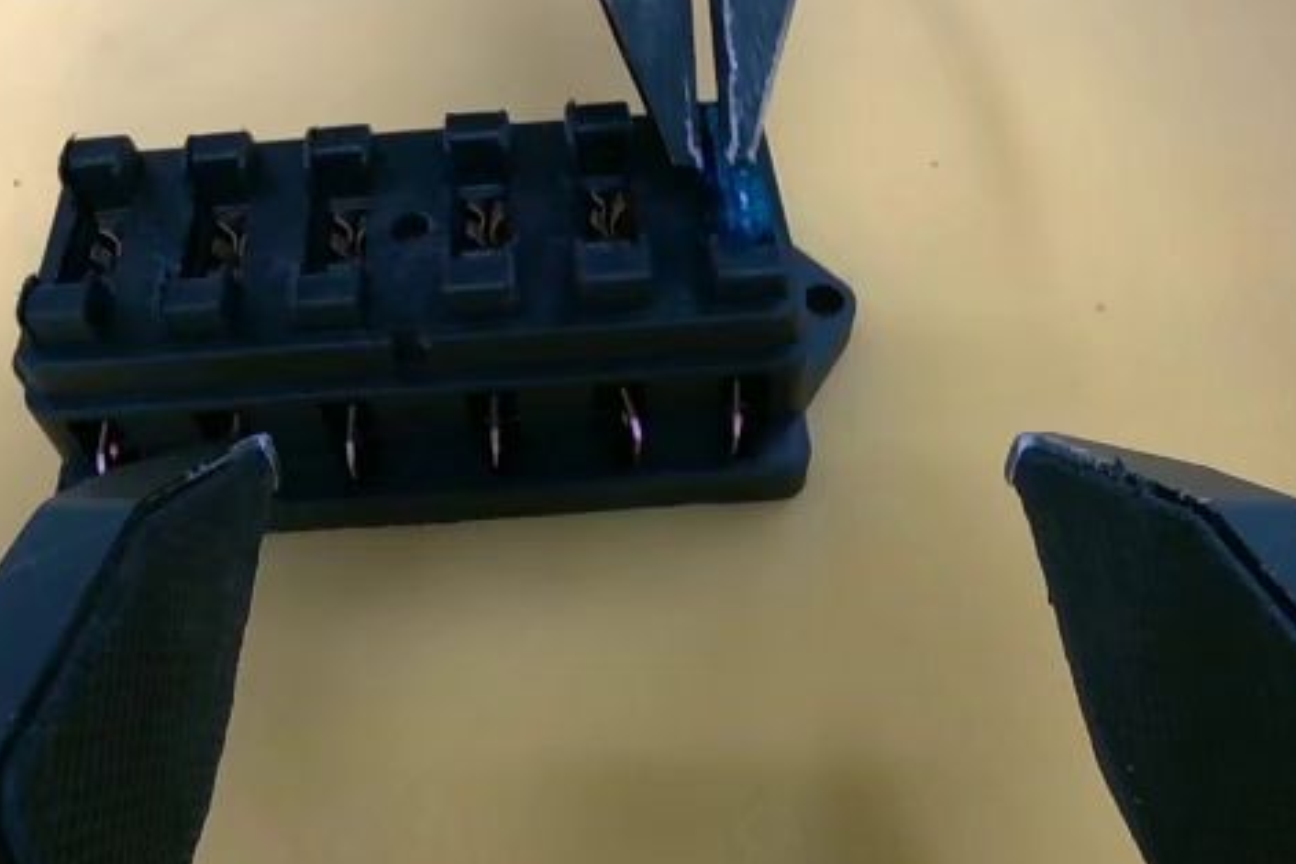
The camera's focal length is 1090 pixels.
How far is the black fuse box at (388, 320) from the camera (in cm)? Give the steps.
Actual size ≈ 10.1 cm
Edge pixels: (21, 345), (848, 290)
Size in pixels = √((848 - 21)² + (345 - 290)²) = 829 px
Distance from the camera = focal length × actual size / size in pixels = 1090 × 10.1 / 829 = 13.3 cm
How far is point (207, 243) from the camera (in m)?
0.14
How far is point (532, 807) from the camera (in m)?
0.12
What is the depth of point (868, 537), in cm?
12.8
